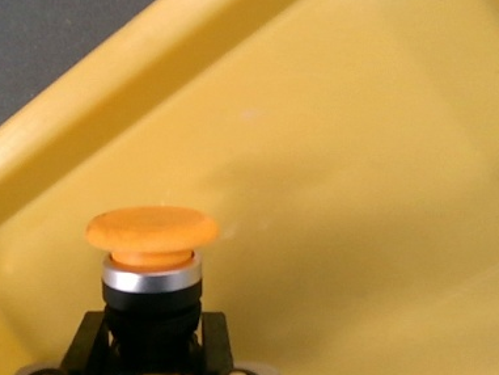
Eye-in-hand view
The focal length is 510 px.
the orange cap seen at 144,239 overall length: 1.4 inches
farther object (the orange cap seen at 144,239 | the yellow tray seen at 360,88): The yellow tray
